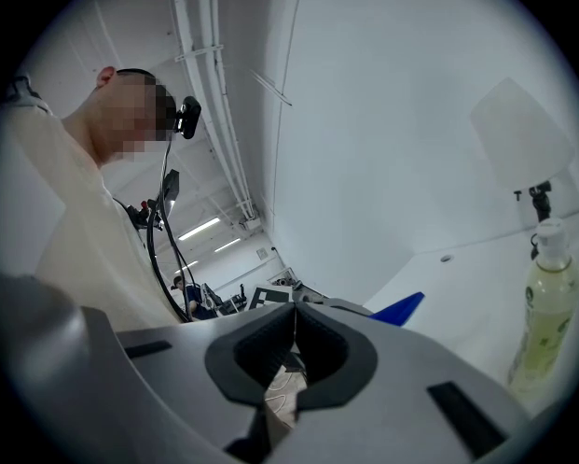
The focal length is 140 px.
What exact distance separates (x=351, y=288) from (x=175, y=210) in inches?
168.73

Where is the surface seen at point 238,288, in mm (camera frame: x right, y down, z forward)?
(-2050, 2214, 5244)

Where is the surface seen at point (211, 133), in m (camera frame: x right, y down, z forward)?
(-0.948, -1.178, 1.395)

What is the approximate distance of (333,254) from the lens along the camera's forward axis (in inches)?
55.49

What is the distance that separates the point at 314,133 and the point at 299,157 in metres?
0.317

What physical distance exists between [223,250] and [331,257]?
5.091 m

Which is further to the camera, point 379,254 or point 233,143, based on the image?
point 233,143

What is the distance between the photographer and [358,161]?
2.000ft

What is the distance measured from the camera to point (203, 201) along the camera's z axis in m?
3.544

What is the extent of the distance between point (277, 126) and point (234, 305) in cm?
585.0

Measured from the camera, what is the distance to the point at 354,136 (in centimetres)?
54.7

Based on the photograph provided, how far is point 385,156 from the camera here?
1.531ft

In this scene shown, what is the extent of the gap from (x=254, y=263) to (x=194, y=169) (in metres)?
3.939

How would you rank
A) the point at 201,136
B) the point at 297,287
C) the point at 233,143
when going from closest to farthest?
1. the point at 233,143
2. the point at 201,136
3. the point at 297,287

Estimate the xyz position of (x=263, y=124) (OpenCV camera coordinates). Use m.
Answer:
(-0.296, -1.187, 1.346)

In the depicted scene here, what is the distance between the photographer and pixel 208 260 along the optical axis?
17.399 ft

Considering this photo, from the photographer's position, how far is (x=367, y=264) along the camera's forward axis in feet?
3.089

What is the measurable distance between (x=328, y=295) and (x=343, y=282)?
0.954 metres

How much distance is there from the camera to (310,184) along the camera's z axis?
3.764ft

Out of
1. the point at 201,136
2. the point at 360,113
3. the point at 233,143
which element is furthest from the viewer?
the point at 201,136

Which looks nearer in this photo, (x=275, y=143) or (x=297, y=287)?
(x=275, y=143)

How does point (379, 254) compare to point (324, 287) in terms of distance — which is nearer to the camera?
point (379, 254)

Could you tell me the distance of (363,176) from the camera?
2.077 feet
